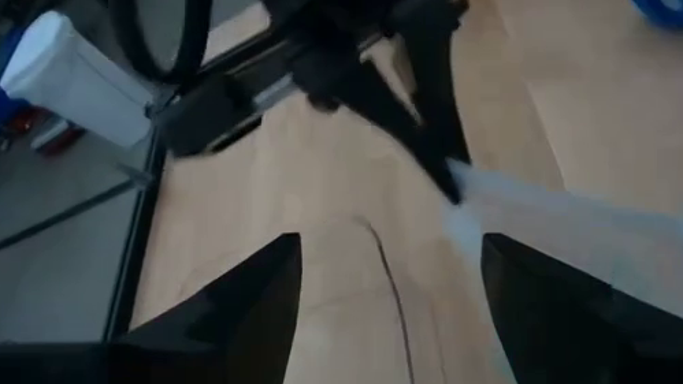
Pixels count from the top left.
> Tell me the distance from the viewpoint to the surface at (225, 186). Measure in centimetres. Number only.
53.5
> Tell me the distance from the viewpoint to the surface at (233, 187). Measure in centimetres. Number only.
52.6
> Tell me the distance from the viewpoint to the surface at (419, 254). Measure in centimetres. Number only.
36.0
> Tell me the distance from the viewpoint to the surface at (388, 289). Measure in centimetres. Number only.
36.1
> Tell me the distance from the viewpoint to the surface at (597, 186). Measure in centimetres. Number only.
31.0
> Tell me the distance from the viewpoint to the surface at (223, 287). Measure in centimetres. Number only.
7.6
